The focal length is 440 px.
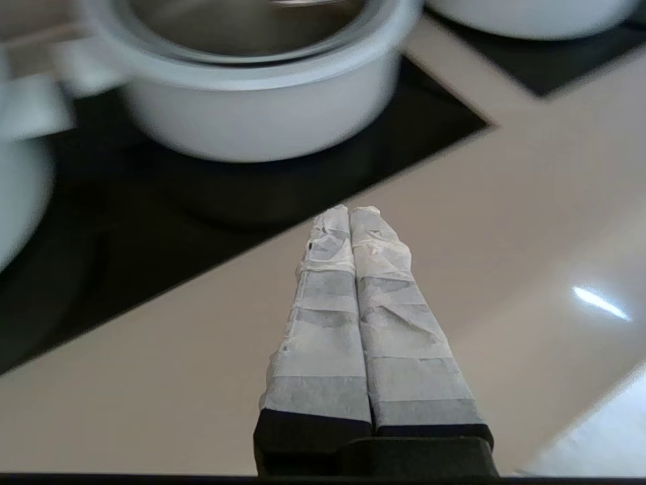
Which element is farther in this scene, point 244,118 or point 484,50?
point 484,50

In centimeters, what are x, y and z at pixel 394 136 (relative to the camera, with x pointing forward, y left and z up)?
(50.4, -8.2, 12.1)

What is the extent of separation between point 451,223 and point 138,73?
0.326m

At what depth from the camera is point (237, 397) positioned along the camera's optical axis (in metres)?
0.338

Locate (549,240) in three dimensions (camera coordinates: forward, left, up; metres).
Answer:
(0.437, -0.225, 0.001)

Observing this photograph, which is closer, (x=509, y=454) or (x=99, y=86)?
(x=509, y=454)

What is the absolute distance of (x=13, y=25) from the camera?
559mm

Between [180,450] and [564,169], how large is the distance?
0.480 m

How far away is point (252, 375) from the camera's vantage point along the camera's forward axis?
0.348 meters

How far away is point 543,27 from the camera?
581 mm

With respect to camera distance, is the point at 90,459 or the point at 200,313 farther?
the point at 200,313

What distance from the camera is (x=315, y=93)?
16.08 inches

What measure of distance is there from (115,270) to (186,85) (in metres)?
0.178

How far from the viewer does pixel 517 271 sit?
41.4cm

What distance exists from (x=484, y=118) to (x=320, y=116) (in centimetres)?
21.8

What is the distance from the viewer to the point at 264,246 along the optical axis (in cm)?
41.6

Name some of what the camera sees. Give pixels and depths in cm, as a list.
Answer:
- pot (258, 115): 41.0 cm

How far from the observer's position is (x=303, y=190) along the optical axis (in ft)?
1.489
